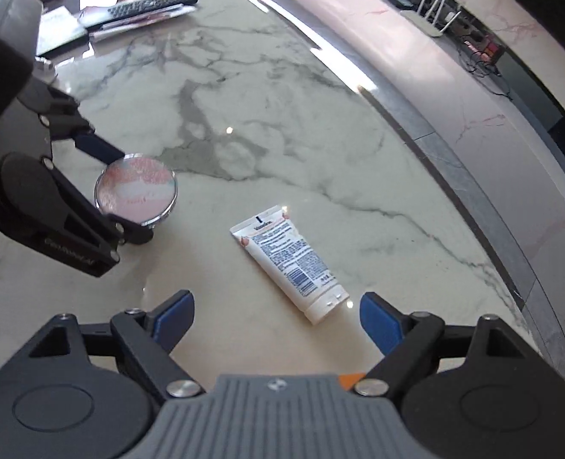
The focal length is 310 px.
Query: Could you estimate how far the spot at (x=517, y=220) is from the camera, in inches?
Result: approximately 41.4in
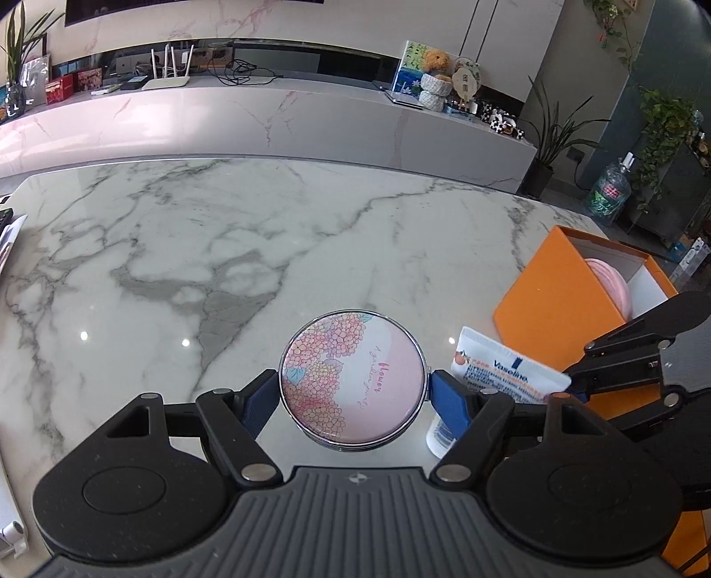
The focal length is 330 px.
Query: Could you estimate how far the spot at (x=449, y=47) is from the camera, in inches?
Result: approximately 47.5in
